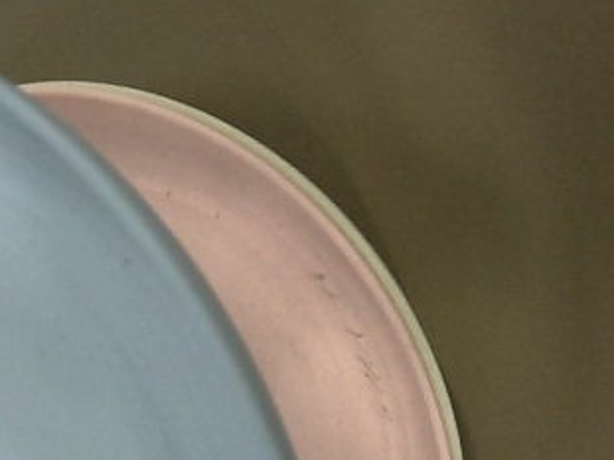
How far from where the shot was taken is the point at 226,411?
0.160 metres

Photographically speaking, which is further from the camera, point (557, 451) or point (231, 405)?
point (557, 451)

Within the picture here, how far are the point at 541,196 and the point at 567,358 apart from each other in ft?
0.145

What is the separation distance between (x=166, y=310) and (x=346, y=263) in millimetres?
77

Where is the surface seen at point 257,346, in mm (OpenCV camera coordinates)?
(-14, 34, 267)

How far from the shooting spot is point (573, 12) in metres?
0.232

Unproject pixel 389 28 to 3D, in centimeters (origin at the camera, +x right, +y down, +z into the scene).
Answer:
(2.2, -5.5, 24.8)

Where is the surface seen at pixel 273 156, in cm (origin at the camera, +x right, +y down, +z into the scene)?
(-0.9, -1.9, 23.7)

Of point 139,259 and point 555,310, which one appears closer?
point 139,259

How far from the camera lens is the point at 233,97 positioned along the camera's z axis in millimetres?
267

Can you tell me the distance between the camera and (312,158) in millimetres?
262

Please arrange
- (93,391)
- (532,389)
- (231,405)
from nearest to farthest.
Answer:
(231,405) < (93,391) < (532,389)

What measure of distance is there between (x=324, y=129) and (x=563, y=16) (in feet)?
0.229

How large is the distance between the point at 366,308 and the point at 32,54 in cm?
13.8

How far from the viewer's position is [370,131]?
255mm

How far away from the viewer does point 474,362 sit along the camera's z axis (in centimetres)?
25.7

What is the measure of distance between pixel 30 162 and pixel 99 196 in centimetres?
1.6

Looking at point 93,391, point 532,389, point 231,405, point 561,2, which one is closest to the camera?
point 231,405

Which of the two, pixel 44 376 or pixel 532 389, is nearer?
pixel 44 376

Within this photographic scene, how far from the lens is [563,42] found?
23.4 centimetres

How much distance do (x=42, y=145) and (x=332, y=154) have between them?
0.347 ft

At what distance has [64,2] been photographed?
0.280m

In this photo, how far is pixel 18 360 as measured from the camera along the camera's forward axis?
182mm
